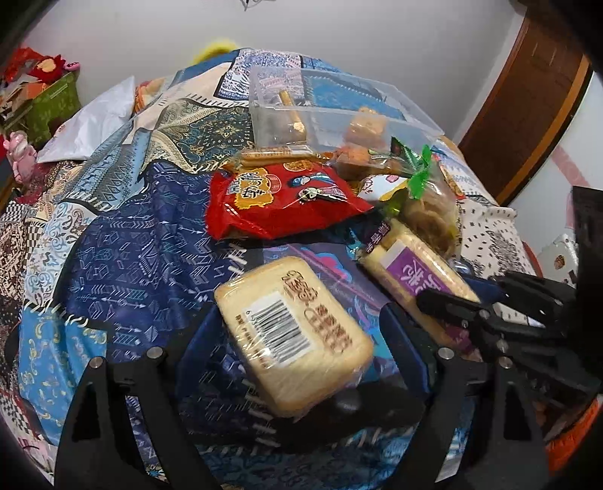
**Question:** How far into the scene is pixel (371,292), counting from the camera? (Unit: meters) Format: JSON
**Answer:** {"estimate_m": 0.162}

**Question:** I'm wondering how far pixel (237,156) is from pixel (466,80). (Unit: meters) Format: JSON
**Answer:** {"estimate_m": 2.128}

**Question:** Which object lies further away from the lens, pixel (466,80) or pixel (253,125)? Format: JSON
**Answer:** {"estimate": "pixel (466,80)"}

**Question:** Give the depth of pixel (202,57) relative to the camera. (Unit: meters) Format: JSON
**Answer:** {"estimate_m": 0.888}

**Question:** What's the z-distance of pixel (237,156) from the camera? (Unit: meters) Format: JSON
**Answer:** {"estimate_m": 0.205}

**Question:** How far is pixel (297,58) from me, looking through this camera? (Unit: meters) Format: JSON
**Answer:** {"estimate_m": 0.449}

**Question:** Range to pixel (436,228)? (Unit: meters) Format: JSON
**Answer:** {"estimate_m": 0.146}

